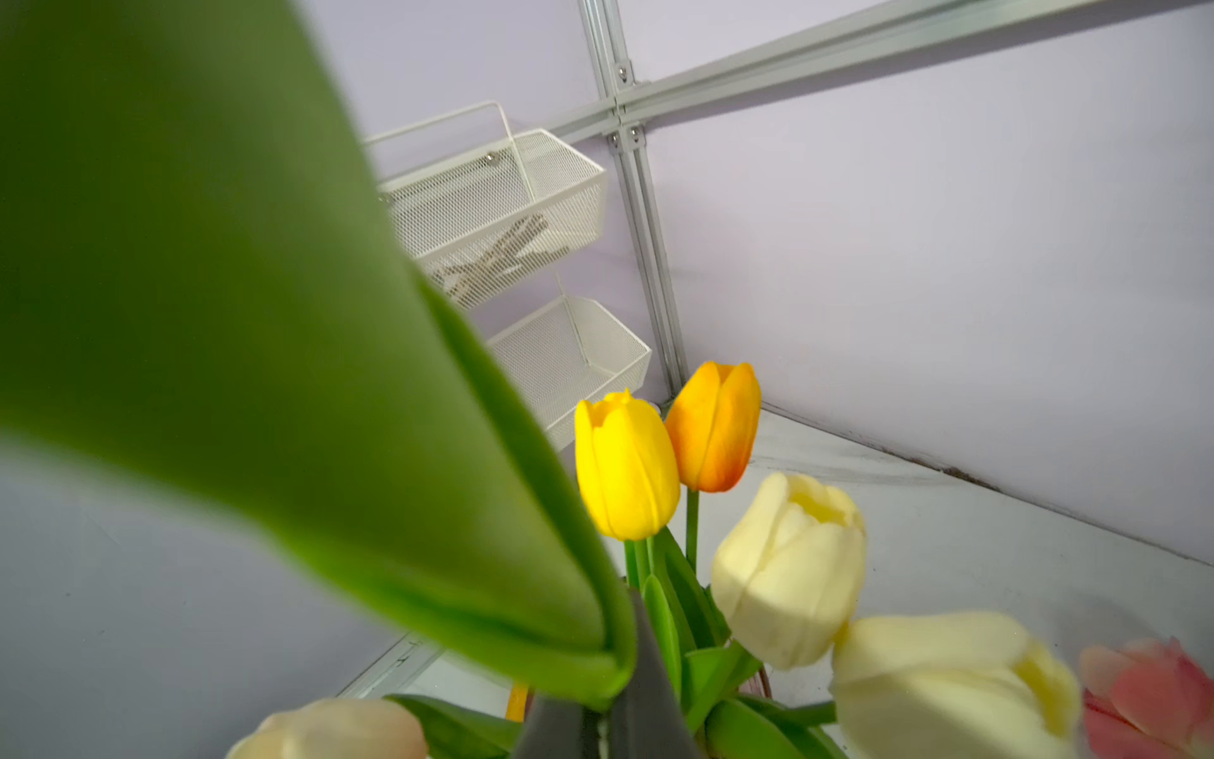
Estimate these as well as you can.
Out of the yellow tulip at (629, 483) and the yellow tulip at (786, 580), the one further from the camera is the yellow tulip at (629, 483).
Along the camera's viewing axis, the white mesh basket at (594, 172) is 36.1 cm out.
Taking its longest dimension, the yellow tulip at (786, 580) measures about 4.6 cm.
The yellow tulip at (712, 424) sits 14.1 cm from the camera.
